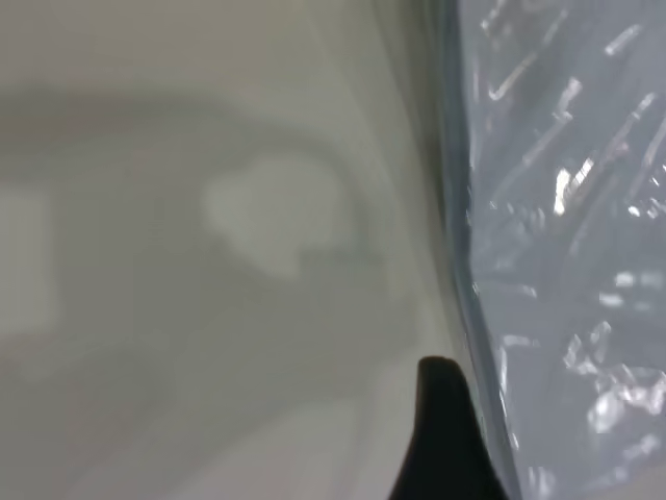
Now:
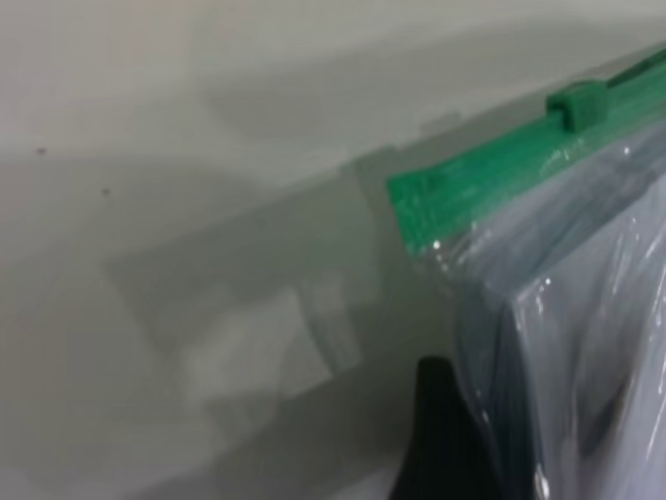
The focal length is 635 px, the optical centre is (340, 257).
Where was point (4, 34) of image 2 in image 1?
out of view
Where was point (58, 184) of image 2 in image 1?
out of view
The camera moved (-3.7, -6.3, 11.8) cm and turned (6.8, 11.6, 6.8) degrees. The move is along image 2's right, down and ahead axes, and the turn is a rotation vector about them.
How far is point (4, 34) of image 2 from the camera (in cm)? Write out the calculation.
Same point in image 1: out of view, so can't triangulate
Estimated depth ≈ 11.0 cm
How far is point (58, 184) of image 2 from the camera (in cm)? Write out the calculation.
Same point in image 1: out of view, so can't triangulate
Estimated depth ≈ 11.2 cm
